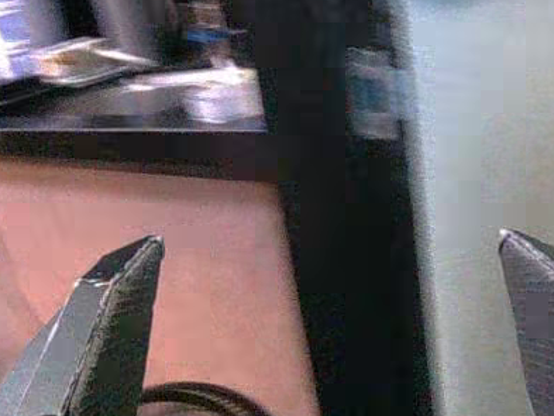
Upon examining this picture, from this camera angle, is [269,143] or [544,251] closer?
[544,251]

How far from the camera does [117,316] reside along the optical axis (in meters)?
0.09

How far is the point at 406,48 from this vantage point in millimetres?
430

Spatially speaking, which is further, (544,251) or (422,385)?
(422,385)

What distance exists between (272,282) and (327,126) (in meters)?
0.25

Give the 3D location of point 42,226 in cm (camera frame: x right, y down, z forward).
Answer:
(-37.4, 2.9, 91.4)

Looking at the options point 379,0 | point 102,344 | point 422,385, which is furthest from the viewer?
point 422,385

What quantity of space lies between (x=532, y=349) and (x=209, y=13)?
1038 mm

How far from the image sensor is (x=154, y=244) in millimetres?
105

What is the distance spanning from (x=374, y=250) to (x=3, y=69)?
112.7 centimetres

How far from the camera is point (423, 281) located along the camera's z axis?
49.2 cm

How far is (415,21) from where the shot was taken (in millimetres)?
444

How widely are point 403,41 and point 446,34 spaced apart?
0.09 metres

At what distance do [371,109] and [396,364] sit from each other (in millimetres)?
240

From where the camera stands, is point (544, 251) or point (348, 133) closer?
point (544, 251)

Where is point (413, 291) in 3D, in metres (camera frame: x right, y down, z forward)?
(0.115, 0.069, 0.488)

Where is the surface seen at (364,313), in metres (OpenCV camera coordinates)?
(0.080, 0.095, 0.527)

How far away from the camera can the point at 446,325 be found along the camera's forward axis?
0.54 metres

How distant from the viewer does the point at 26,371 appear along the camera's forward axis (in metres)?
0.07

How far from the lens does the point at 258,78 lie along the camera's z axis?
0.47 meters

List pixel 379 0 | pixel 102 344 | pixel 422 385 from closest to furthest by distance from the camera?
1. pixel 102 344
2. pixel 379 0
3. pixel 422 385

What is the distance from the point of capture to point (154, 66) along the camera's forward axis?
1138 mm
